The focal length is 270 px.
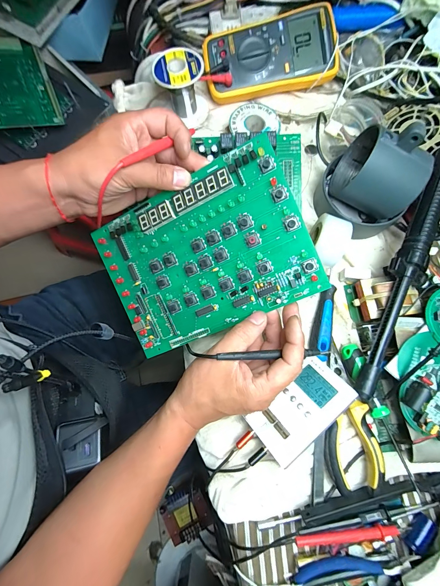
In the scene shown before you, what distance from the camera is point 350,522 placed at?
0.271 metres

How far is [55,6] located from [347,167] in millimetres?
698

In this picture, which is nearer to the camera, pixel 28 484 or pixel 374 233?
pixel 28 484

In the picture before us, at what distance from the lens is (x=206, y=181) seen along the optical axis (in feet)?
0.881

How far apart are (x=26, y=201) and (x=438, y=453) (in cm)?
46.2

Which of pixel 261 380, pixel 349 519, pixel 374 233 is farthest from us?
pixel 374 233

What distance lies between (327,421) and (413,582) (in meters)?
0.155

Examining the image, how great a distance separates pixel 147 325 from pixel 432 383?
0.299 m

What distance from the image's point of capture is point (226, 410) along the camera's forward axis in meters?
0.250

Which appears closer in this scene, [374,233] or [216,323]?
[216,323]

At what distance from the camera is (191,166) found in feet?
0.904

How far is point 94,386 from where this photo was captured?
0.350m

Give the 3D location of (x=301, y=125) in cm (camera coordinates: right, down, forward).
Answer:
(12.0, -24.7, 40.3)

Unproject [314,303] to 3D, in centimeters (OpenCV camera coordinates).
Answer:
(11.8, 1.3, 34.1)

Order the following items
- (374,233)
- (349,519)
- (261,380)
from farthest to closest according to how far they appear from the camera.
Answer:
(374,233) > (349,519) > (261,380)

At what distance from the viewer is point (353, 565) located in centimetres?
26.8

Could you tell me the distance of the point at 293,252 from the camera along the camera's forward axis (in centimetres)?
26.7

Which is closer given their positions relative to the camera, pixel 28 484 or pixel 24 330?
pixel 28 484

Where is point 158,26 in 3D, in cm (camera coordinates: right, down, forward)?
(-9.8, -42.8, 43.9)

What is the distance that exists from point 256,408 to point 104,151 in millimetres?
261

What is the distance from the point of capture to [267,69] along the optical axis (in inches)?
14.68

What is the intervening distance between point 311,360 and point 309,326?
49mm

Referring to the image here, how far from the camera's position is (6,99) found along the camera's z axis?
498 millimetres
